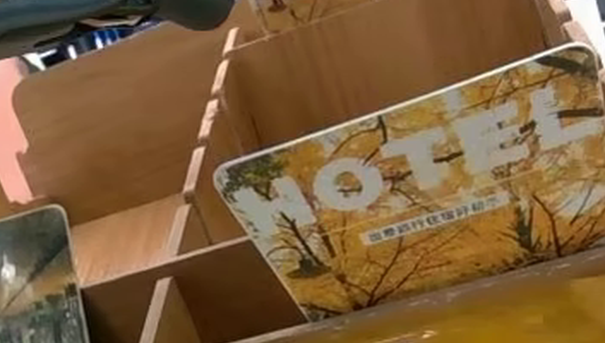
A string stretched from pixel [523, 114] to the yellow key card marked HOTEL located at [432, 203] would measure 19 mm.
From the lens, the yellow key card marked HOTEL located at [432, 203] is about 110 mm away.
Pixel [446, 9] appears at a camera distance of 231 mm.
